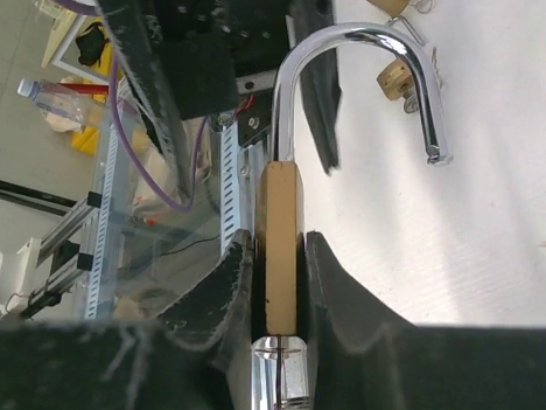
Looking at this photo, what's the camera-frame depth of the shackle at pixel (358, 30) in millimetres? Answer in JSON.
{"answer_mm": 159}
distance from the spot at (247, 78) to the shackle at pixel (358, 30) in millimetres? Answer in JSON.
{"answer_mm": 125}
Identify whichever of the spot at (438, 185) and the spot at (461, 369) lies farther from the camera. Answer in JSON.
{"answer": "spot at (438, 185)"}
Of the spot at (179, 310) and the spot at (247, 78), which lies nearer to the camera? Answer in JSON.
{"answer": "spot at (179, 310)"}
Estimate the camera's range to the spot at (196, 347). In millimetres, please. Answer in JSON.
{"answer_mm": 44}
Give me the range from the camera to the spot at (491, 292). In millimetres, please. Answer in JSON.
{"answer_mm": 275}
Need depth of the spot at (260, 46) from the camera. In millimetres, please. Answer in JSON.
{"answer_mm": 262}
